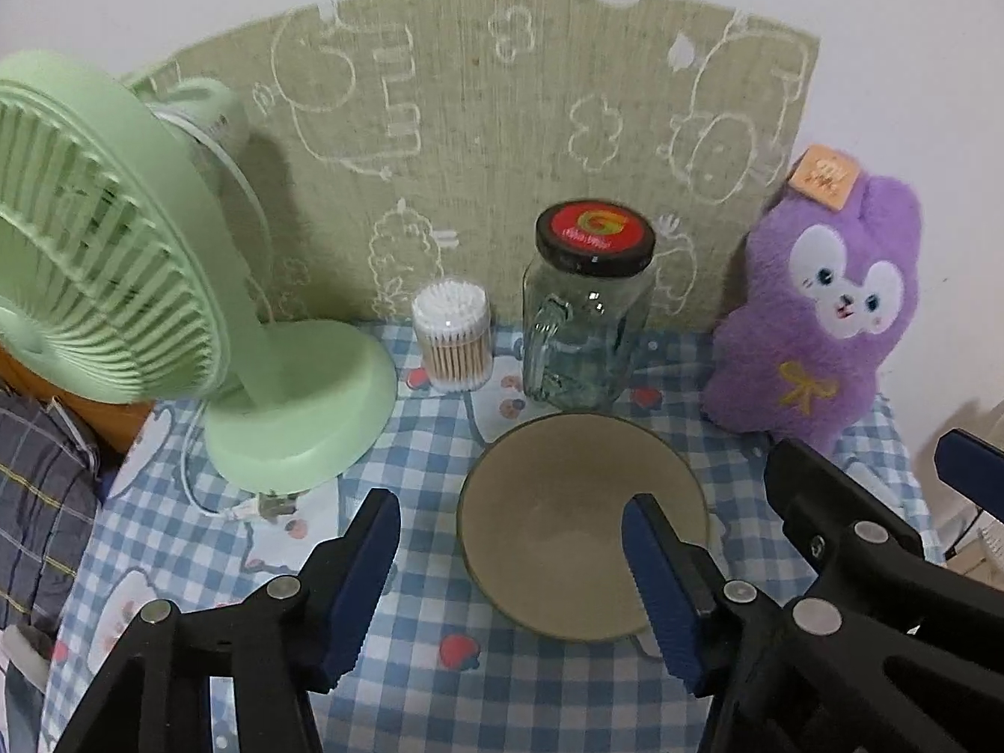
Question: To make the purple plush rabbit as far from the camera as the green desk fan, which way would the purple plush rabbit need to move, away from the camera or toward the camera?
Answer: toward the camera

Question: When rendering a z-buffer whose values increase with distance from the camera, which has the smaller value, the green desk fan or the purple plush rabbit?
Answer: the green desk fan

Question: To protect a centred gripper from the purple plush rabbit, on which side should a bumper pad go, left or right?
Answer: right

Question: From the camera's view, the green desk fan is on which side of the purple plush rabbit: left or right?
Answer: left

